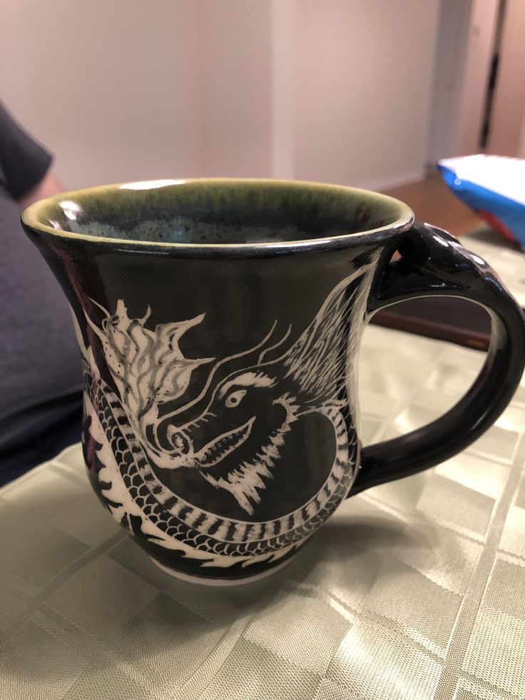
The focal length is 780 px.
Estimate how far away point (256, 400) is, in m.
0.188
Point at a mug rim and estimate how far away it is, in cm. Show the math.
Location: (237, 249)
Opposite edges: (21, 217), (411, 220)
Apparent size = √((411 − 21)² + (220 − 217)²) = 390 px
True size ≈ 8.8 cm
Distance from the camera = focal length × true size / apparent size = 780 × 8.8 / 390 = 17.6 cm
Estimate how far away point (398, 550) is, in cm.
23.4
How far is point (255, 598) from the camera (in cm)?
21.6
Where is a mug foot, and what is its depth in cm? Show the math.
Location: (220, 581)
Opposite edges: (155, 565), (292, 558)
Apparent size = √((292 − 155)² + (565 − 558)²) = 137 px
True size ≈ 3.9 cm
Distance from the camera = focal length × true size / apparent size = 780 × 3.9 / 137 = 22.2 cm
